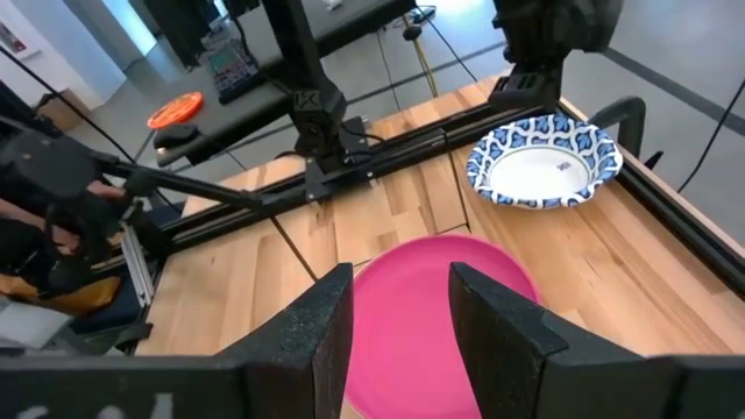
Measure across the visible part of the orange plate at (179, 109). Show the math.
Actual size: about 15.7 cm
Edges: (148, 125), (203, 98)
Size in pixels = sqrt((203 - 148)^2 + (125 - 98)^2) = 61 px
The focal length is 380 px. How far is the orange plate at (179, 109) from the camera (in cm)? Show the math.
Distance = focal length * actual size / size in pixels = 380 * 15.7 / 61 = 97.8 cm
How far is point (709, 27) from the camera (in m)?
2.015
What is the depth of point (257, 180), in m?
0.777
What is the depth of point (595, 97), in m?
1.938
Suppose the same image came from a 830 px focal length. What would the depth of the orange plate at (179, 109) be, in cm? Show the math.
Distance = focal length * actual size / size in pixels = 830 * 15.7 / 61 = 213.6 cm
